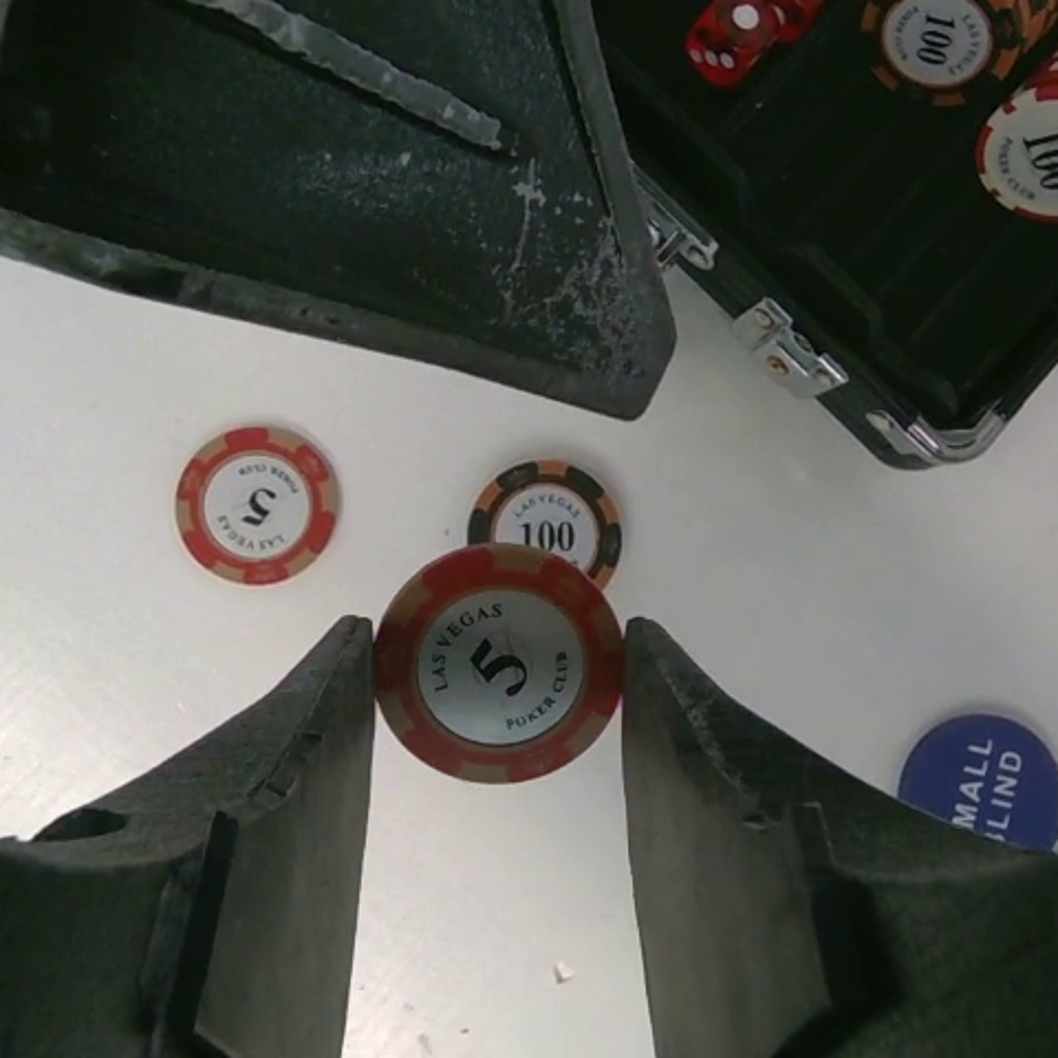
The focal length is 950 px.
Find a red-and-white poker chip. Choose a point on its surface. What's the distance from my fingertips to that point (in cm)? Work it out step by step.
Where the fingertips would meet: at (502, 637), depth ≈ 14.9 cm
Red-and-white poker chip: at (501, 629), depth ≈ 14.6 cm
Ahead = object depth − fingertip depth = 14.6 − 14.9 = -0.3 cm
Right of the fingertips ≈ 0.0 cm
Down from the fingertips ≈ -0.2 cm
Distance = √(ahead² + right² + down²) = √((-0.3)² + 0.0² + (-0.2)²) = 0.4 cm
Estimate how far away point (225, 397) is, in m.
0.24
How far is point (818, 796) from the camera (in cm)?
8.0
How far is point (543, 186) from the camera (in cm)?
10.1
